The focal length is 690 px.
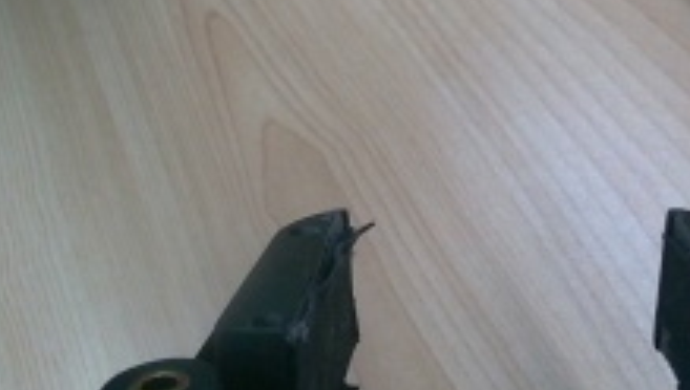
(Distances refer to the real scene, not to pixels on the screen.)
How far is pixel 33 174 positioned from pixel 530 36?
0.568ft

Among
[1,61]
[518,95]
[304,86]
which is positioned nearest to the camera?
[518,95]

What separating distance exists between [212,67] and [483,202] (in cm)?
11.2

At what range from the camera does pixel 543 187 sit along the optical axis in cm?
18.5

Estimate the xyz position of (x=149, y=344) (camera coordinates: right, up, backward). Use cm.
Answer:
(-5.5, -4.3, -20.4)

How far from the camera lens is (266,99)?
9.18 inches

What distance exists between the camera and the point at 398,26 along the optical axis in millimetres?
230

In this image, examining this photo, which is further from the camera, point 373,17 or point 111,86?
point 111,86

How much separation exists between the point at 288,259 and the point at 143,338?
0.429 feet

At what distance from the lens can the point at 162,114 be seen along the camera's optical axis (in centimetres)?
24.5

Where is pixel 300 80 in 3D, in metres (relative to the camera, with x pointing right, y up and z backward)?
(-0.013, 0.038, -0.232)

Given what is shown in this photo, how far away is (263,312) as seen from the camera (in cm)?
7.6

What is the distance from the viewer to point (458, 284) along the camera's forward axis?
7.11 inches

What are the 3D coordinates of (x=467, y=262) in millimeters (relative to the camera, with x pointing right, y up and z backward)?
(33, -18, -183)

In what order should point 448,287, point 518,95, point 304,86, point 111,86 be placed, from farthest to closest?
1. point 111,86
2. point 304,86
3. point 518,95
4. point 448,287

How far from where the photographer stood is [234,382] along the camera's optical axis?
7.4 centimetres

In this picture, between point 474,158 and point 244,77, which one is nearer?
point 474,158

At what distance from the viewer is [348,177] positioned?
20.8 centimetres

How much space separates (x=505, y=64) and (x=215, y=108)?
0.319 feet

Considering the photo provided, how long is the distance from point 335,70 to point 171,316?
9.2 cm

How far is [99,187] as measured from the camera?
0.784ft

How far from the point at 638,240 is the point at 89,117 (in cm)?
18.9

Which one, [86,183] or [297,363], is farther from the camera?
[86,183]
